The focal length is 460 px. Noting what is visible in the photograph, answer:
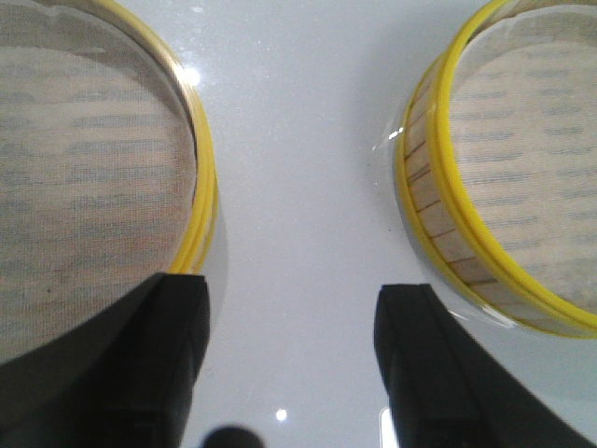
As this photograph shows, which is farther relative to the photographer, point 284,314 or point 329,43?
point 329,43

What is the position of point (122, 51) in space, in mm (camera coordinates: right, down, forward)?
(-102, -87, 266)

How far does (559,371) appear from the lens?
0.29 m

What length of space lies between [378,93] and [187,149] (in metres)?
0.14

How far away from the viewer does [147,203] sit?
0.26 m

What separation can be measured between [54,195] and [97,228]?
0.03 m

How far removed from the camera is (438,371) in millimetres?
81

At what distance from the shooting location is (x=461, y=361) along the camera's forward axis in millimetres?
83

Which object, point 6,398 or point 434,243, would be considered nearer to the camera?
point 6,398

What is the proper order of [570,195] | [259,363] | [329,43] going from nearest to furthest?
1. [259,363]
2. [570,195]
3. [329,43]

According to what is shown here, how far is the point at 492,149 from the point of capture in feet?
0.96

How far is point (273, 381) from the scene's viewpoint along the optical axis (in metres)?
0.27

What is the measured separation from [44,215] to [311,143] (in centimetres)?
16.4

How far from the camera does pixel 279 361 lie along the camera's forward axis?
0.27 metres

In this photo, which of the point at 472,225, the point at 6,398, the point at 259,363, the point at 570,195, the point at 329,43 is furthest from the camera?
the point at 329,43

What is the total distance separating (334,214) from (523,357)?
0.15m

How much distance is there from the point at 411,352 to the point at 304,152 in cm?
22.7

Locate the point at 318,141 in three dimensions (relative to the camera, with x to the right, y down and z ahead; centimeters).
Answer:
(1.3, -4.2, 30.8)

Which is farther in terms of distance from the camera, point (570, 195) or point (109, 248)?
point (570, 195)

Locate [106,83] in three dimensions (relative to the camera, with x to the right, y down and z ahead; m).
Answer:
(-0.113, -0.070, 0.270)

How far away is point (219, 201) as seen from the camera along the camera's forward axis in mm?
289

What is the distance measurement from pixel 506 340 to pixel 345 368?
105 millimetres

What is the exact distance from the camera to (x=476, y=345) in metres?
0.09
